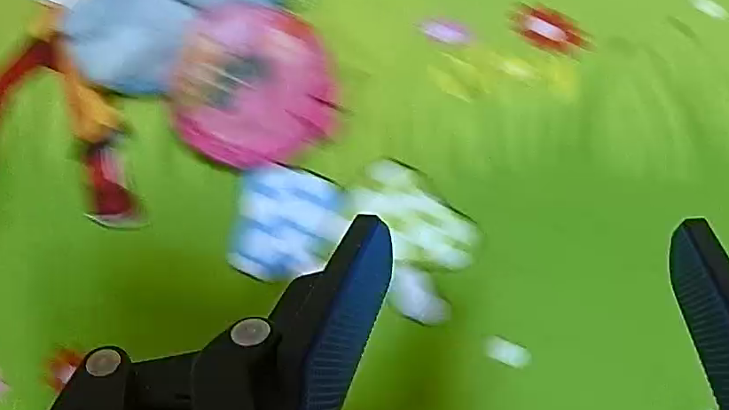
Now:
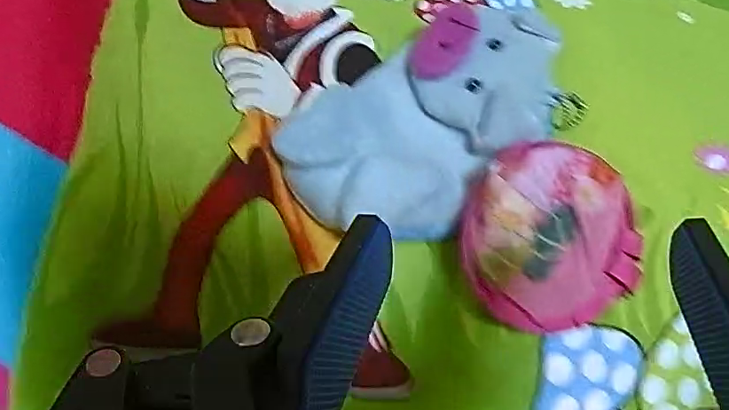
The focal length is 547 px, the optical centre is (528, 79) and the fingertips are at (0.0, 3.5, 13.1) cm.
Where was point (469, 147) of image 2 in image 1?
[196, 18]
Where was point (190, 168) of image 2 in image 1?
out of view
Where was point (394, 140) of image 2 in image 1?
[139, 17]
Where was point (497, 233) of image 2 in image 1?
[190, 71]
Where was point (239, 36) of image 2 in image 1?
out of view
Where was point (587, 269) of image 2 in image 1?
[271, 106]
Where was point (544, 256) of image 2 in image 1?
[232, 91]
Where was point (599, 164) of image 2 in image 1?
[298, 23]
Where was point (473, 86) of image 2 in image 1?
out of view
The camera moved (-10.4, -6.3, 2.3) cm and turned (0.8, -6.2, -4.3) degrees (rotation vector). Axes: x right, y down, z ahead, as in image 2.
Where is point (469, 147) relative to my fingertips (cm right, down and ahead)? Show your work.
Match in image 1: (196, 18)
Lens distortion: too large to triangulate
Depth by eye ≈ 21.3 cm
Right of the camera = (x - centre x) * depth / focal length = (469 - 528) * 21.3 / 547 = -2.3 cm
Down from the camera = (y - centre y) * depth / focal length = (147 - 79) * 21.3 / 547 = 2.6 cm
Offset = (right, down, depth) - fingertips = (-2.3, 2.6, 21.3) - (0.0, 3.5, 13.1) = (-2.3, -0.9, 8.2) cm
Would closing now pinch that exact spot? no
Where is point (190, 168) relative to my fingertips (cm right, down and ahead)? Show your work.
Match in image 1: out of view, so can't triangulate
Depth by eye ≈ 15.8 cm
Right of the camera ≈ -11.4 cm
Down from the camera ≈ 3.0 cm
Offset = (right, down, depth) - fingertips = (-11.4, 3.0, 15.8) - (0.0, 3.5, 13.1) = (-11.4, -0.5, 2.7) cm
Would closing now pinch that exact spot? no
